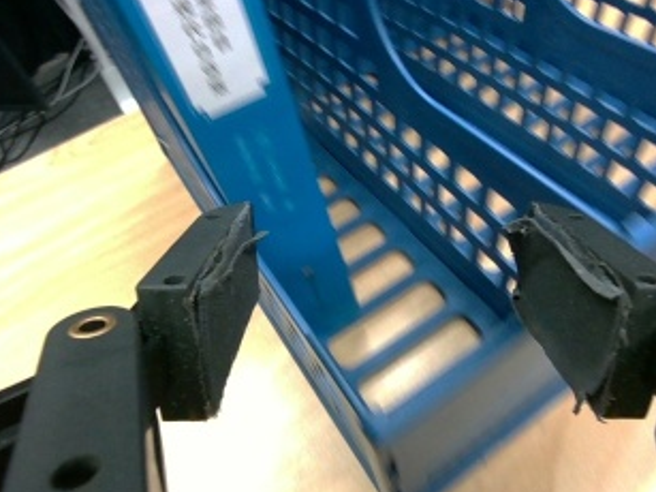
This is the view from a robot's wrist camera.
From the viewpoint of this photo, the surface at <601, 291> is 0.072 meters away.
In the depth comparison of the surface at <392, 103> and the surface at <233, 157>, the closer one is the surface at <233, 157>.
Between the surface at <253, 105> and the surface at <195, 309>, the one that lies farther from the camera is the surface at <253, 105>.
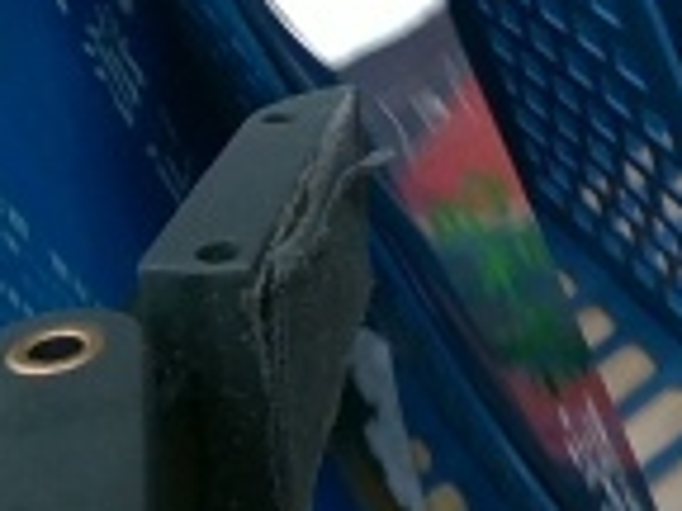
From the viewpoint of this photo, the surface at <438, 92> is 0.131 meters away.
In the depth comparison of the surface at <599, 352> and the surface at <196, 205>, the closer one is the surface at <196, 205>.
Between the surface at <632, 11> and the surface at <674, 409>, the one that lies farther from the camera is the surface at <674, 409>.
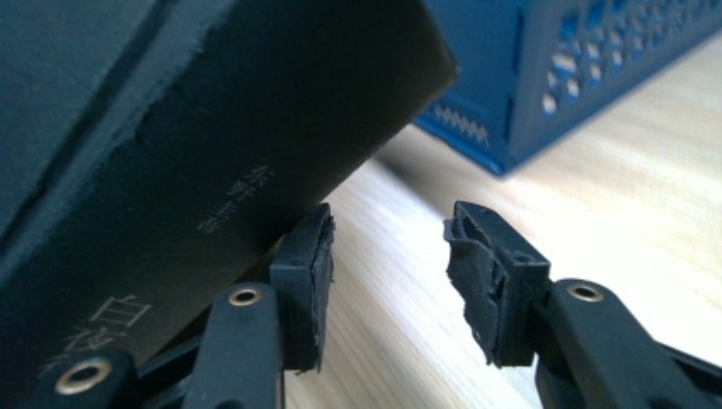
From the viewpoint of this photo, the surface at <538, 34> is 0.143 meters away.
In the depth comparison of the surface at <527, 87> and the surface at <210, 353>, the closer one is the surface at <210, 353>.
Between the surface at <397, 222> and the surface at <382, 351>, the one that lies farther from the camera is the surface at <397, 222>.
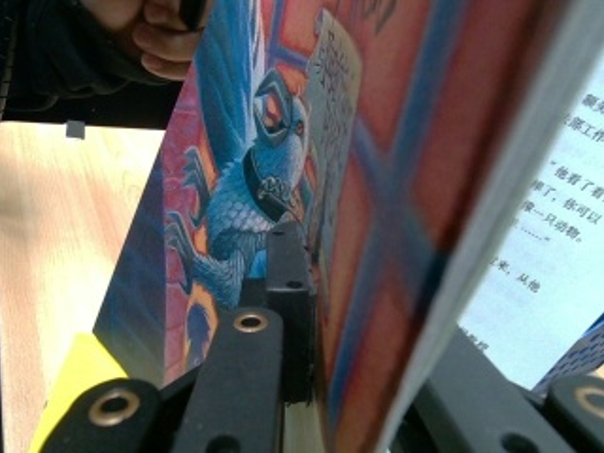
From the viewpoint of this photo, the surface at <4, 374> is 0.237 meters away.
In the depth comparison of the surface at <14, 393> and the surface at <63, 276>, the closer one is the surface at <14, 393>.
